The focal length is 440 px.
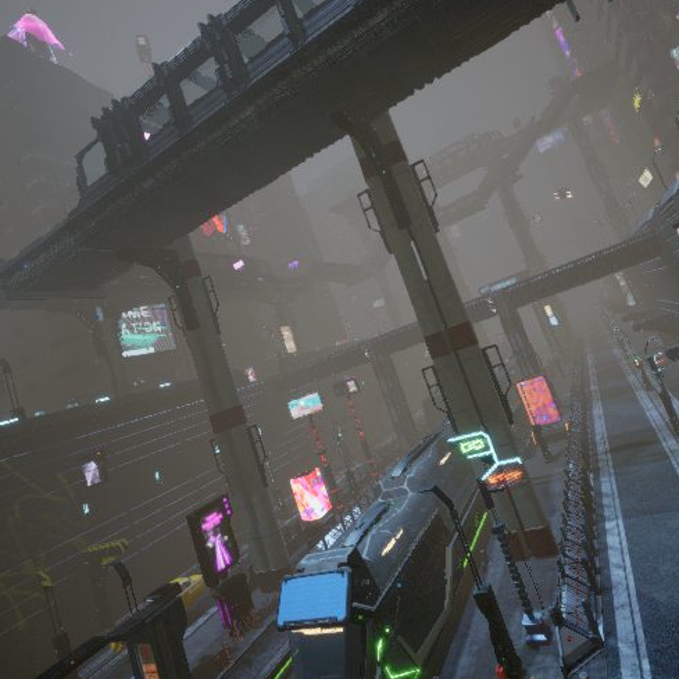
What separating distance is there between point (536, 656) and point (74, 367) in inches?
1812

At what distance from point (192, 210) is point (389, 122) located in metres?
10.8

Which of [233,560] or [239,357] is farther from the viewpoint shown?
[239,357]

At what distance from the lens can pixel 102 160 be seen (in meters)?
56.1

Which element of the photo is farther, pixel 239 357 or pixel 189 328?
pixel 239 357

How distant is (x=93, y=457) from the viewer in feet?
102

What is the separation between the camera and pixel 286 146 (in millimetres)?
19333

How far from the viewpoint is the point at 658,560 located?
51.2ft

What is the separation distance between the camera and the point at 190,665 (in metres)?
22.0

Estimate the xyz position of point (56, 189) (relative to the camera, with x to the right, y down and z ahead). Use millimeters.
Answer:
(-29233, -15899, 47600)

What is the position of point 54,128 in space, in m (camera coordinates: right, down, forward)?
(-31.83, -24.06, 50.87)

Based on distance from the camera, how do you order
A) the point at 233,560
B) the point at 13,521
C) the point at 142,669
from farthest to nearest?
1. the point at 13,521
2. the point at 233,560
3. the point at 142,669

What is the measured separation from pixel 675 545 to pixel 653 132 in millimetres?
62236

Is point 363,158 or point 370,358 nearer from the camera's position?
point 363,158

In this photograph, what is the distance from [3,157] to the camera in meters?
51.1

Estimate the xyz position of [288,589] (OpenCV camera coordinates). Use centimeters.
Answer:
(-144, 735, 1422)

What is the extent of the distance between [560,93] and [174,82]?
65.8 meters

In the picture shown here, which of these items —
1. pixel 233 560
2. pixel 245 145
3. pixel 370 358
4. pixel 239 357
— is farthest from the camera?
pixel 239 357

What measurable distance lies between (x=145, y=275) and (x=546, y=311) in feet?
174

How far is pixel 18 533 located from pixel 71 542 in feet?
9.90

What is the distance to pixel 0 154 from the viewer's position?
51.3m

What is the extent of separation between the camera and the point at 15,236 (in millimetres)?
51154

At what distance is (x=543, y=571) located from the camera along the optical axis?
58.4 ft
